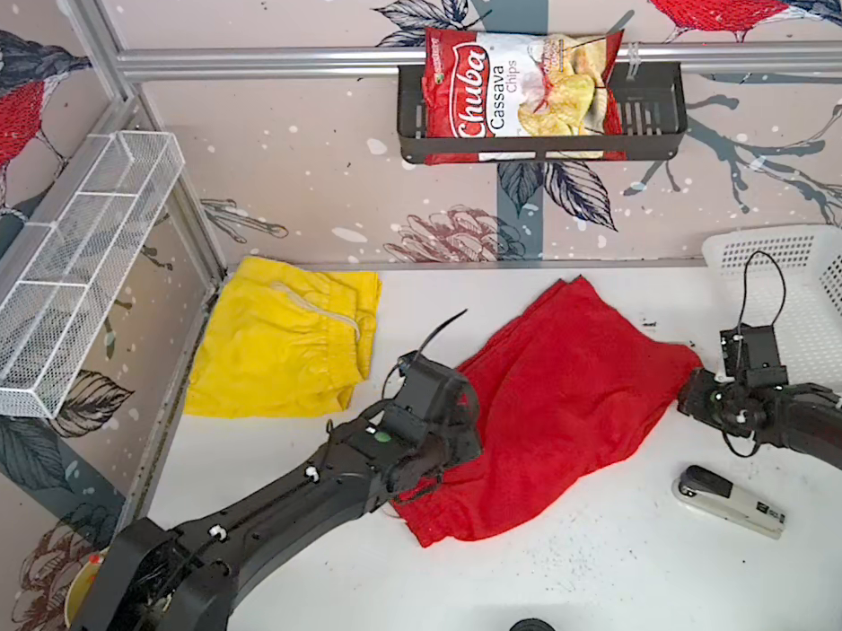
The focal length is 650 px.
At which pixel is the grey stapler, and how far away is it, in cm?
(697, 486), 89.7 cm
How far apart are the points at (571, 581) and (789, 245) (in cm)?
71.4
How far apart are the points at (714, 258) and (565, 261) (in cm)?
30.2
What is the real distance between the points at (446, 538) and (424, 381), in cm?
31.3
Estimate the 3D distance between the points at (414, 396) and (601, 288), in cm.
64.3
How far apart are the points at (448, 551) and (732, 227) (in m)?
0.801
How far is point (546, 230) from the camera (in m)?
1.258
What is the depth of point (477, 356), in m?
1.080
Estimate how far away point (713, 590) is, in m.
0.847
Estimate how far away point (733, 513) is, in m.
0.895
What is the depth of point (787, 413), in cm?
68.2
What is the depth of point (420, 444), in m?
0.668
